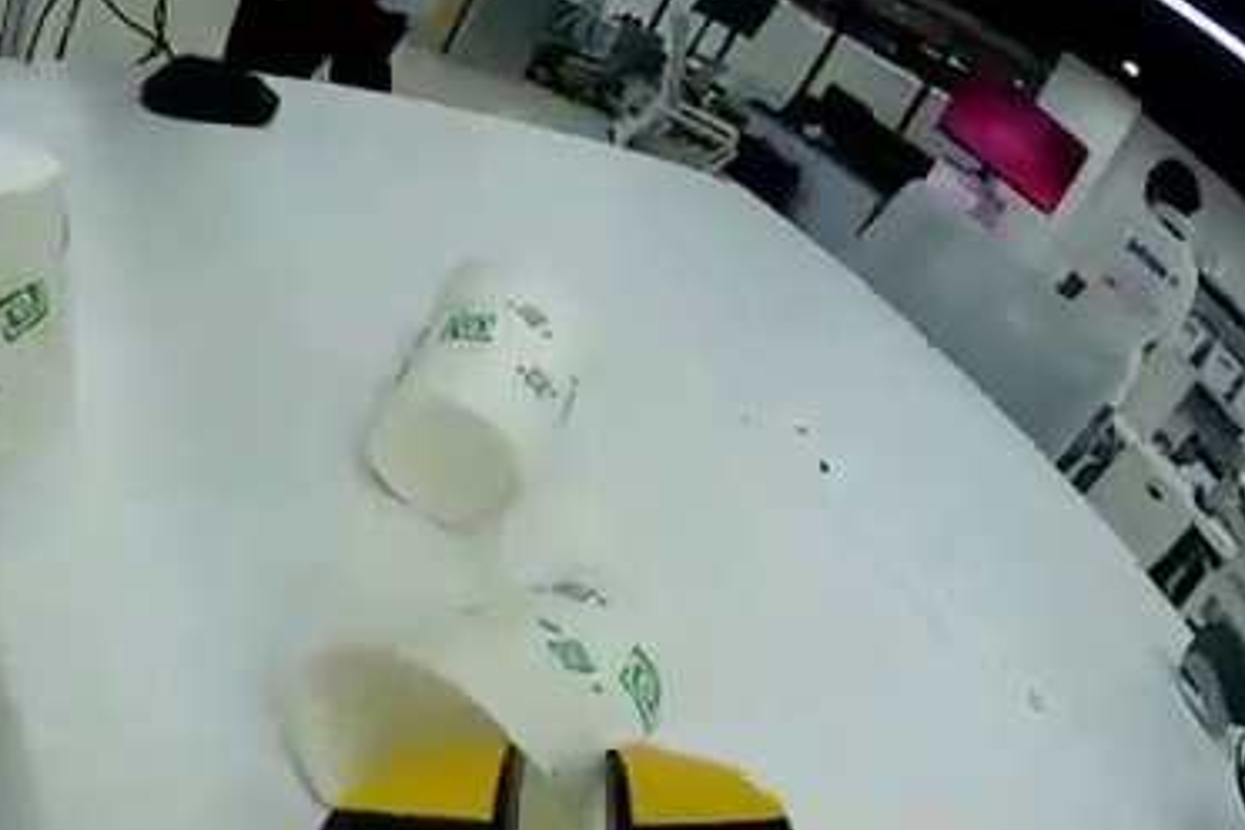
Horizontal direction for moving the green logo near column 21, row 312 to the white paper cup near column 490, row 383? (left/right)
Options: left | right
right
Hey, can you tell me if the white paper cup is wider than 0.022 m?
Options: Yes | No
Yes
